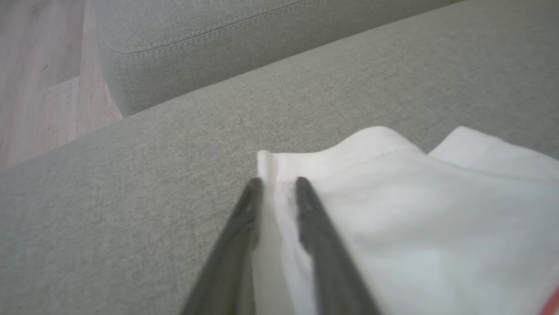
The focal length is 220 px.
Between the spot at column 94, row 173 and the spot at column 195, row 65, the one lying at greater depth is the spot at column 195, row 65.
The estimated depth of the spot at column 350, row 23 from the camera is 12 in.
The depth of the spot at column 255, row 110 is 5 in.
